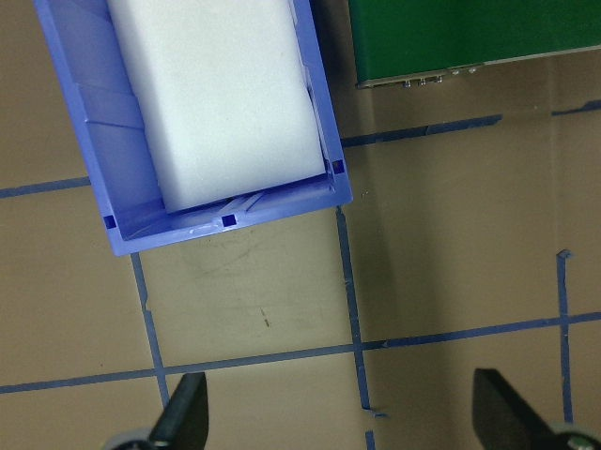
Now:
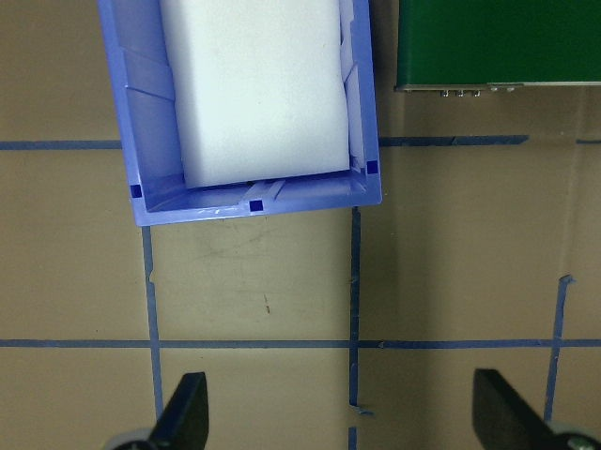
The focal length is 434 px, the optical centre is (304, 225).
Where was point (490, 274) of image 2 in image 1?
[485, 258]
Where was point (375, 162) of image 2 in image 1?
[340, 162]
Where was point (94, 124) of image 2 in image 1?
[71, 162]
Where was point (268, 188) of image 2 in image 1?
[244, 202]
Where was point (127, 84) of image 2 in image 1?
[86, 119]
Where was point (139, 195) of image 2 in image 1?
[113, 225]
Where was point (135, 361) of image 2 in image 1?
[143, 391]
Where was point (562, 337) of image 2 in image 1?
[569, 314]
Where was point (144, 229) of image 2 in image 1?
[133, 258]
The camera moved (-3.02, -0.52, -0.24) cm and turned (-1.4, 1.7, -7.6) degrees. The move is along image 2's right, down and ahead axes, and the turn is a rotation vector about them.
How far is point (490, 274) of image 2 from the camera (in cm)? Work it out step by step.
In image 1: (485, 258)
Lens distortion: small
With the camera's turn undone = (485, 258) rotated by (1.4, -1.7, 7.6) degrees = (465, 270)
Disparity in x = 465 - 490 = -25 px
Pixels from centre = 465 - 304 = 161 px
Depth = (focal length * move right - pixels from centre * move ahead) / disparity = (434 * (-3.02) - 161 * (-0.24)) / (-25) = (-1310.68 - (-38.64)) / (-25) = -1272.04 / (-25) = 50.9 cm
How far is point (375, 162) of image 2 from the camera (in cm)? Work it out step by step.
In image 1: (340, 162)
Lens distortion: small
With the camera's turn undone = (340, 162) rotated by (1.4, -1.7, 7.6) degrees = (336, 156)
Disparity in x = 336 - 375 = -39 px
Pixels from centre = 336 - 304 = 32 px
Depth = (focal length * move right - pixels from centre * move ahead) / disparity = (434 * (-3.02) - 32 * (-0.24)) / (-39) = (-1310.68 - (-7.68)) / (-39) = -1303 / (-39) = 33.4 cm
